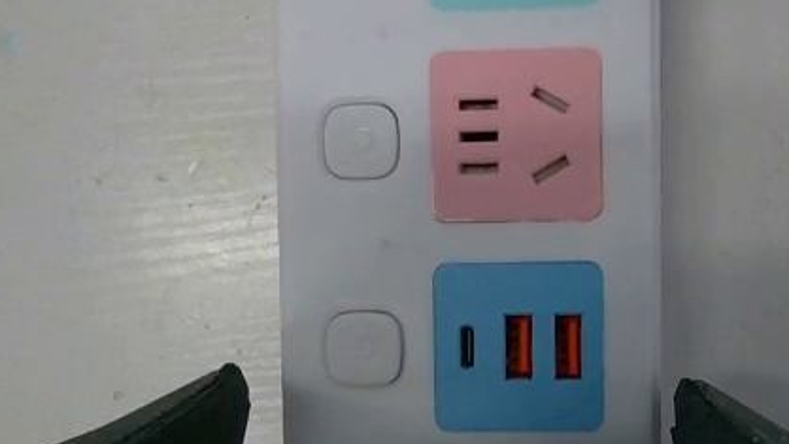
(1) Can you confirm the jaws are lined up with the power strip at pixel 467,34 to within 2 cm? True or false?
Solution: false
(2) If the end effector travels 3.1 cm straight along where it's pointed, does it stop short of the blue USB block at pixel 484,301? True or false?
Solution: false
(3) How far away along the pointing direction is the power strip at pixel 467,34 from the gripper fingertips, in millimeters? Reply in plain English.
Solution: Only counting the approach direction, the power strip at pixel 467,34 is forward of the fingertip plane by 53 mm.
